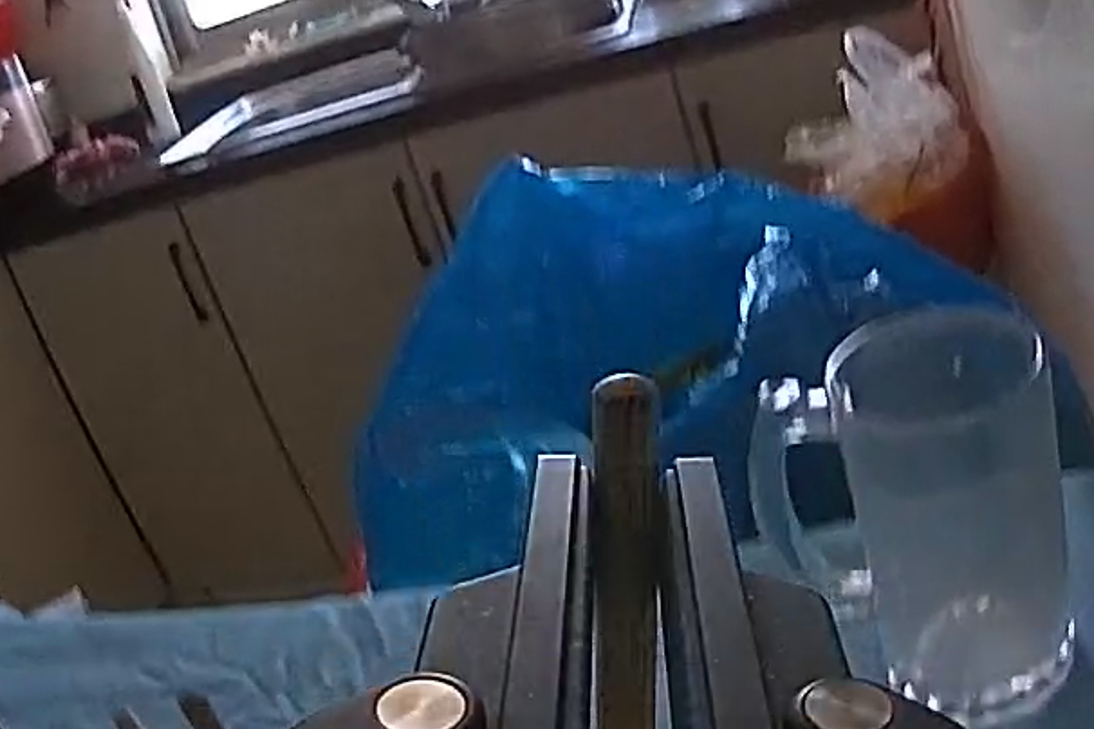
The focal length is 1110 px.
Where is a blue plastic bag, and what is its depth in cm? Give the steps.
Location: (712, 286)
Edge pixels: (380, 390), (986, 282)
Size in the image = √((986 − 380)² + (390 − 282)²) = 616 px
Actual size ≈ 42.6 cm
Depth = focal length × actual size / size in the image = 1110 × 42.6 / 616 = 76.8 cm
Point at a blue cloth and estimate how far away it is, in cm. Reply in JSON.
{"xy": [49, 684], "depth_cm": 55.1}
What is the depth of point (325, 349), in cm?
158.9
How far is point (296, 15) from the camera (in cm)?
208.6
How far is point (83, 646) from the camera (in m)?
0.581
